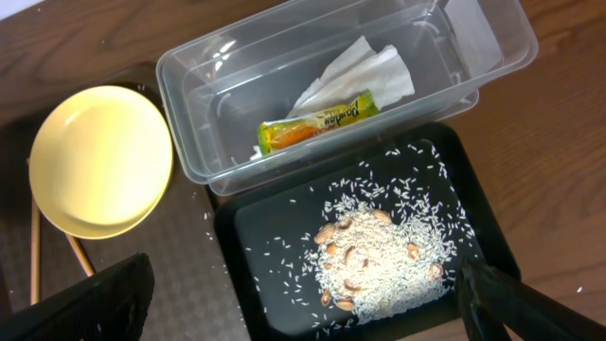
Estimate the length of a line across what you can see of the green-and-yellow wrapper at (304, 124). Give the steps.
Real span ~ 13.2 cm
Edge pixels: (258, 140), (373, 102)
Span in pixels = sqrt((373 - 258)**2 + (140 - 102)**2) = 121 px
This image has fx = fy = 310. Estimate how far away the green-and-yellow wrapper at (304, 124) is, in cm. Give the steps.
Depth = focal length * real span / span in pixels = 310 * 13.2 / 121 = 33.8 cm
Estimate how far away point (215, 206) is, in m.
0.36
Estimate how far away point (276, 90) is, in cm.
37.3
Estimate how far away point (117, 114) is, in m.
0.39
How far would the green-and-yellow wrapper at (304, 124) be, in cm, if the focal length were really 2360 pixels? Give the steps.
Depth = focal length * real span / span in pixels = 2360 * 13.2 / 121 = 257.5 cm
